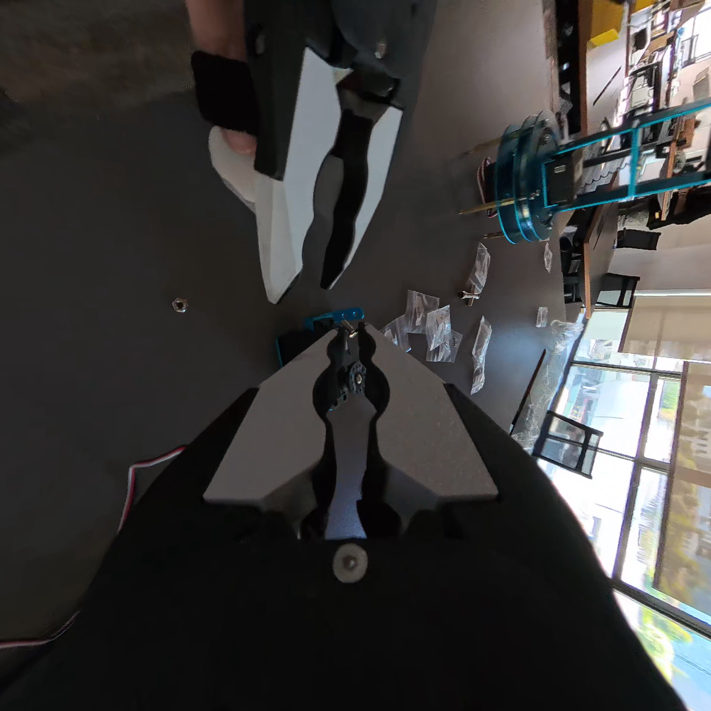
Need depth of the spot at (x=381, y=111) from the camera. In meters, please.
Roughly 0.14 m.
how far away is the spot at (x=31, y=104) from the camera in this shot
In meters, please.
Maybe 0.12 m.
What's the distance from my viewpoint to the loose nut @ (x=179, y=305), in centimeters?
About 16 cm from the camera.
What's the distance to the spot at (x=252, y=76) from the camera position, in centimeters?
Maybe 10 cm.
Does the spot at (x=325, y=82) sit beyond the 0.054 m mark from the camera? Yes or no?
Yes
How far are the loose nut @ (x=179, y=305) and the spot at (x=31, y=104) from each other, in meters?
Estimated: 0.09 m.
